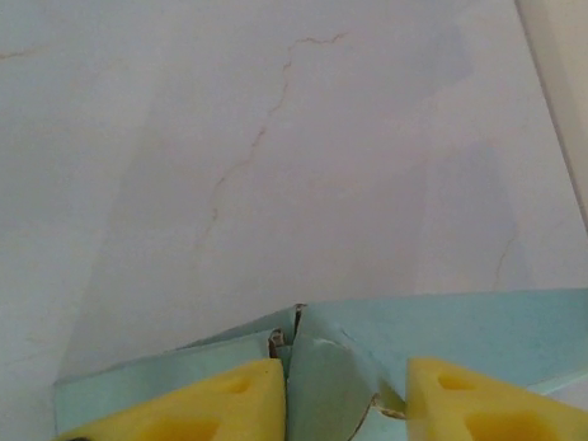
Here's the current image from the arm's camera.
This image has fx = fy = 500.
Of the two, the point at (88, 135) and the point at (429, 183), which one is farther back?
The point at (429, 183) is deeper.
Of the two, the point at (191, 107) and the point at (339, 426), which one is farther back?
The point at (191, 107) is deeper.
Of the two, the point at (409, 263) and the point at (554, 172), which one is farther back?
The point at (554, 172) is deeper.
what depth is the point at (522, 87) at
Use inches.
It's roughly 23.7 inches from the lens.
